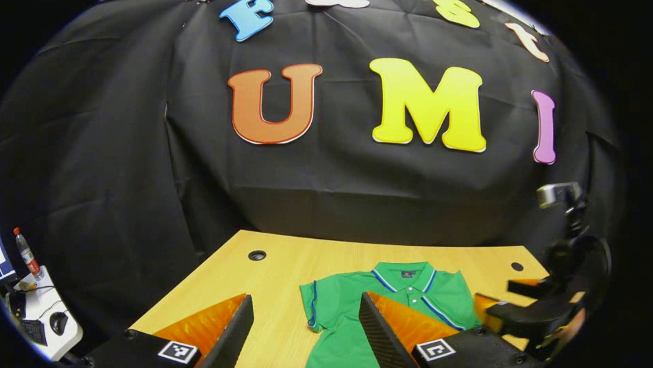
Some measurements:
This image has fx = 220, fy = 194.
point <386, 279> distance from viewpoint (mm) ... 467
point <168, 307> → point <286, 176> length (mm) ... 513
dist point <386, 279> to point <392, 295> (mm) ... 59
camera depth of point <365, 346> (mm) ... 276
